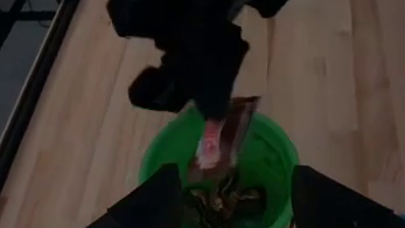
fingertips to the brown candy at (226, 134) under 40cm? Yes.
